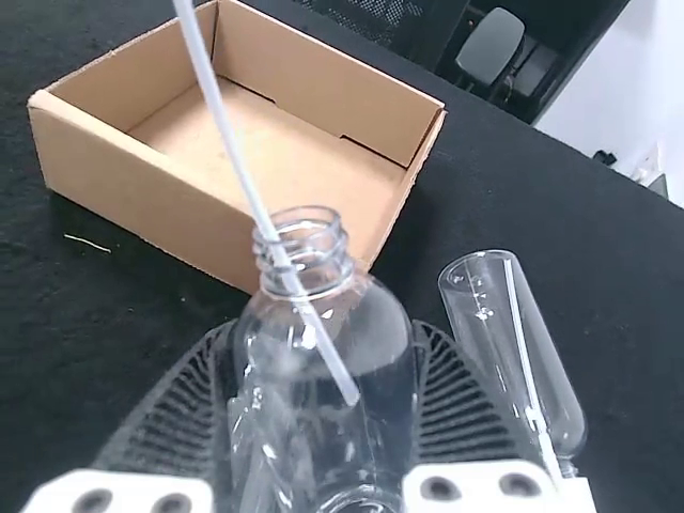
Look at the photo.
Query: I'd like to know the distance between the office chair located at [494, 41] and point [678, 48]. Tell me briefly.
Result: Somewhere around 23.6 inches.
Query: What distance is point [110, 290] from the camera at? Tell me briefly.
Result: 8.0 inches from the camera.
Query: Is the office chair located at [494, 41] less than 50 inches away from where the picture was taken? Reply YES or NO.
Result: YES
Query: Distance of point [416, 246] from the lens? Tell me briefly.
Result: Estimated at 10.6 inches.
